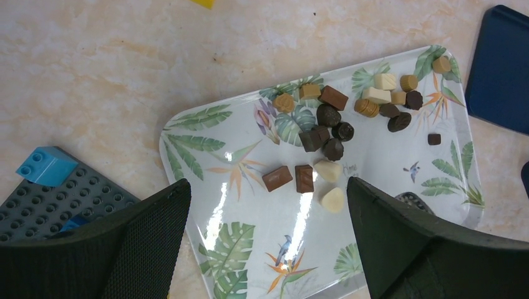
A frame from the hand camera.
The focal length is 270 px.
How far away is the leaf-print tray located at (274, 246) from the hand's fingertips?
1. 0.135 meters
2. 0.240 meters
2
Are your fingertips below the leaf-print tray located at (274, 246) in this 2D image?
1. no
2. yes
1
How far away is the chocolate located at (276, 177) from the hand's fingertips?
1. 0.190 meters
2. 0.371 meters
1
